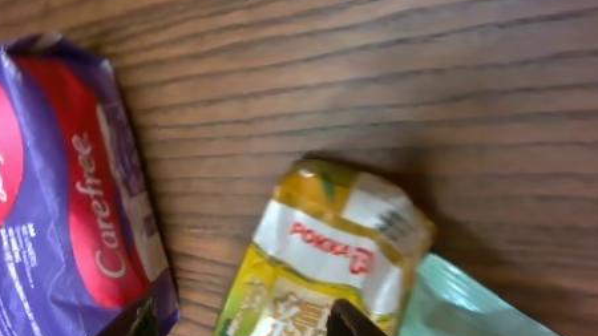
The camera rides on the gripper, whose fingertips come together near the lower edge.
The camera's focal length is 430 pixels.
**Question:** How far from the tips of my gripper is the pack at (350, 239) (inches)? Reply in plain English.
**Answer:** The straight-line distance between the gripper tips and the pack at (350, 239) is 1.7 in.

